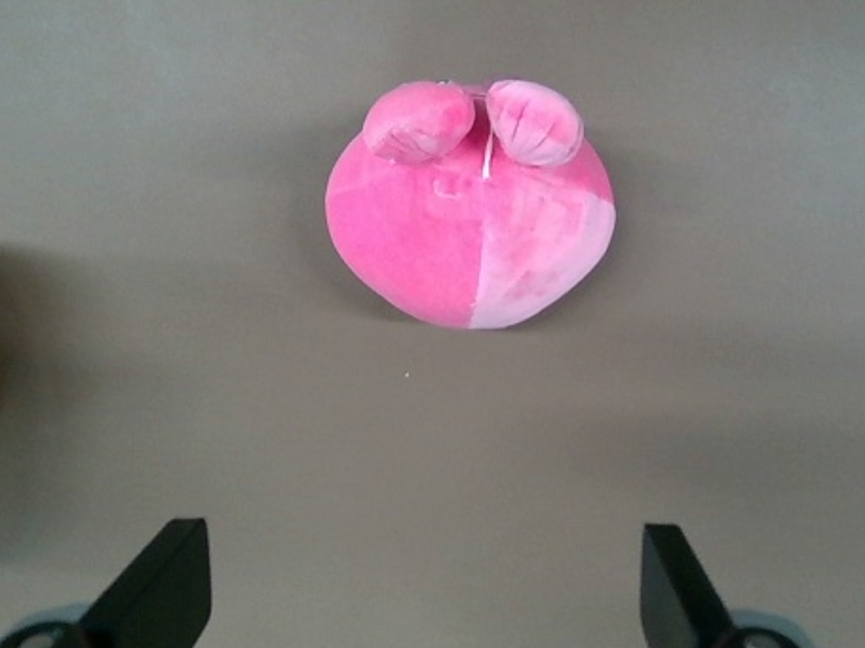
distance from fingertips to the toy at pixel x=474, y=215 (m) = 0.264
